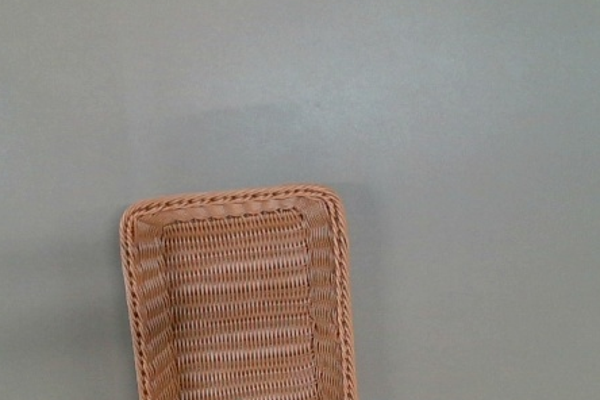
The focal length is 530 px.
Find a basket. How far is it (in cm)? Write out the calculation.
Position in the image: (235, 275)
Edges: (134, 347), (351, 328)
Span in the image = sqrt((351 - 134)^2 + (347 - 328)^2) = 218 px
Actual span ≈ 24.2 cm
Depth = focal length * actual span / span in the image = 530 * 24.2 / 218 = 58.8 cm
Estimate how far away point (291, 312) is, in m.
0.637
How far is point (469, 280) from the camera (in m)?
0.632
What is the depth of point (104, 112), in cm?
60.9
